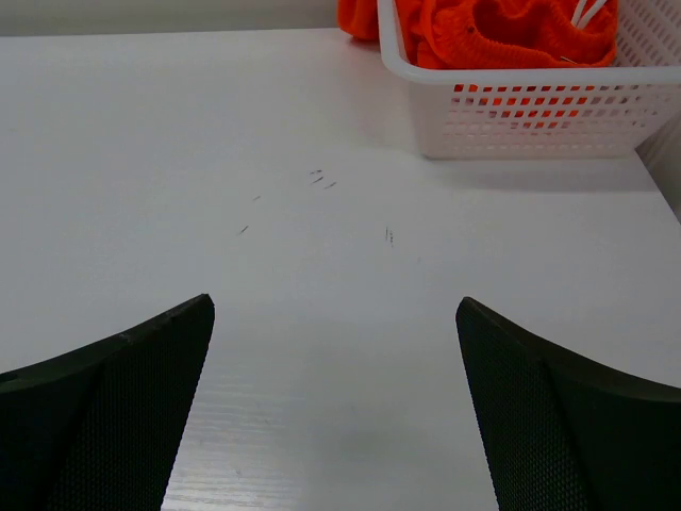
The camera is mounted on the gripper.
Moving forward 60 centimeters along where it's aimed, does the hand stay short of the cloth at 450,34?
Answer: No
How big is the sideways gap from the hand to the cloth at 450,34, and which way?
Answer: For the cloth at 450,34: 9.3 centimeters to the right.
